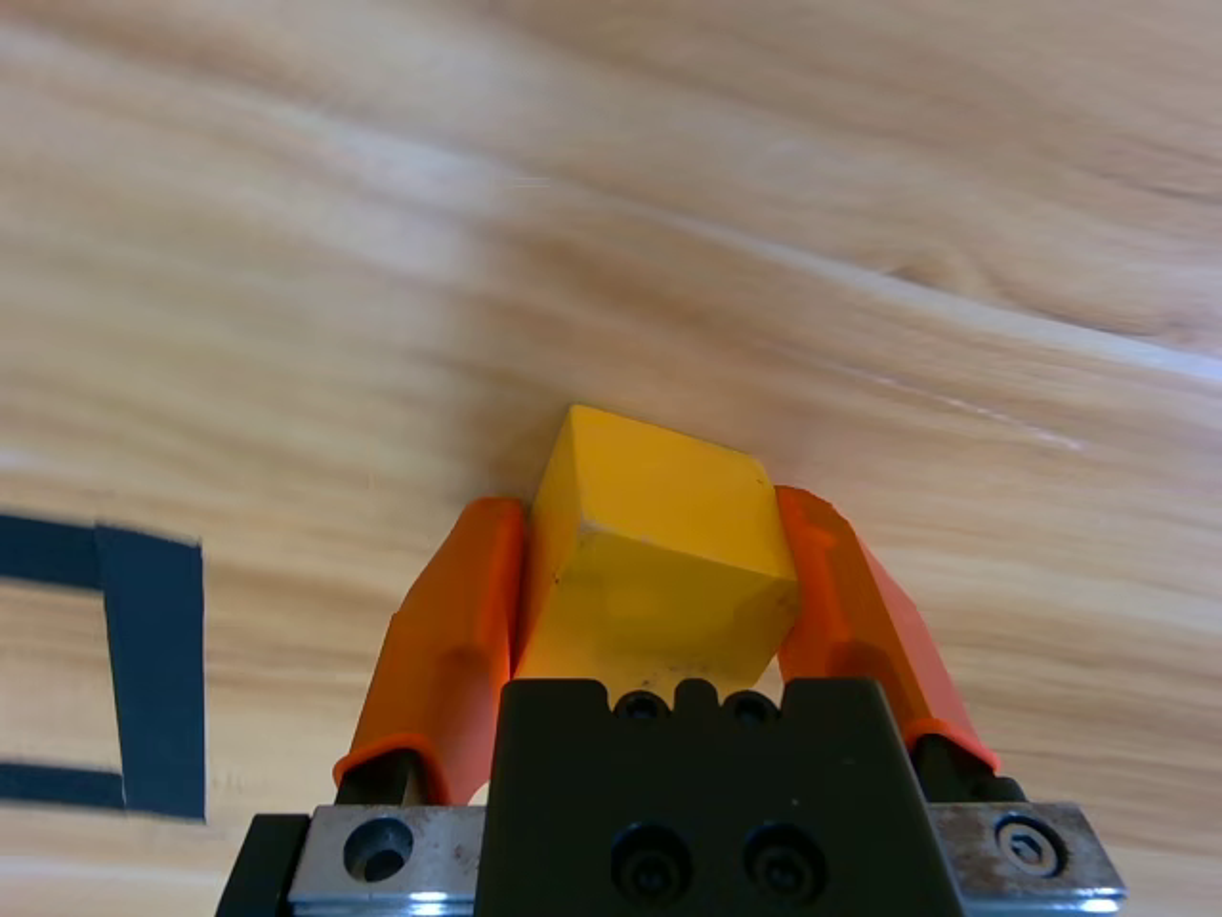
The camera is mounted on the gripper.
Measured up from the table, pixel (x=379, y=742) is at 6.3 centimeters.
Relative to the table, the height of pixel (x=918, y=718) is 6.4 centimeters.
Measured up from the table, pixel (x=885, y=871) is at 8.9 centimeters.
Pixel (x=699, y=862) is 8.7 centimeters above the table.
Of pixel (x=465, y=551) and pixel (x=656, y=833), pixel (x=465, y=551) is lower.
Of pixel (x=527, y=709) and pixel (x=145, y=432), pixel (x=527, y=709) is higher.
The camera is 12.0 centimeters above the table.
